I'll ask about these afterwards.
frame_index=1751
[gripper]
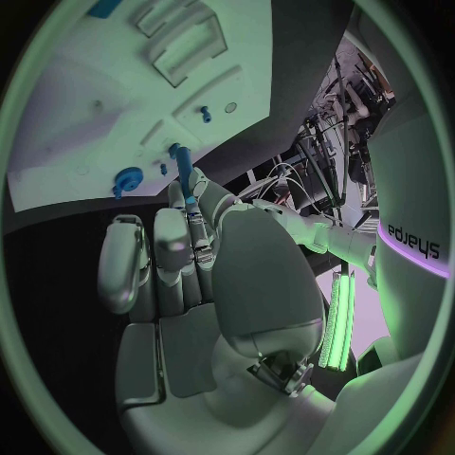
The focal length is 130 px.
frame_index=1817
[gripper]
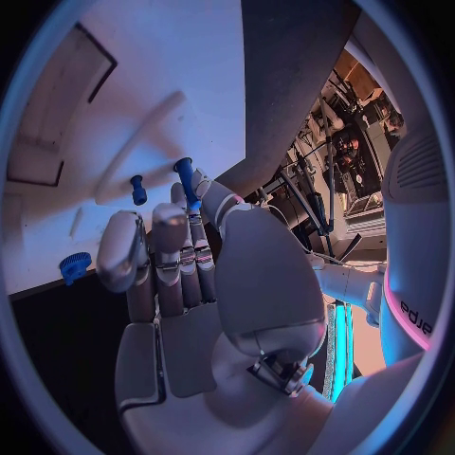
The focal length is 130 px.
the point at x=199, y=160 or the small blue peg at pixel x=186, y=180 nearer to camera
small blue peg at pixel x=186, y=180

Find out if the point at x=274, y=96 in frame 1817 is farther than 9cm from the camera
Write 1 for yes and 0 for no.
1

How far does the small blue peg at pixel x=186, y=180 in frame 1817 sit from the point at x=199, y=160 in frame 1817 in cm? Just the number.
4.1

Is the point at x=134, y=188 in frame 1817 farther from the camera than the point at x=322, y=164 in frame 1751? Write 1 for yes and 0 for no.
0

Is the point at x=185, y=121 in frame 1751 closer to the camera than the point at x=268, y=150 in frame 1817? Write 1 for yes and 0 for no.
1

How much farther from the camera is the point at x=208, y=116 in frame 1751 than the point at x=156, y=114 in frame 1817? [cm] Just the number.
9.8

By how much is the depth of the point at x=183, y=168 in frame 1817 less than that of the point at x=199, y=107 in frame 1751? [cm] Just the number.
4.0

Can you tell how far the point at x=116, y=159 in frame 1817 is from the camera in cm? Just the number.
7.2

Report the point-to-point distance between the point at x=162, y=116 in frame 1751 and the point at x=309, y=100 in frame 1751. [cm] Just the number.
35.9

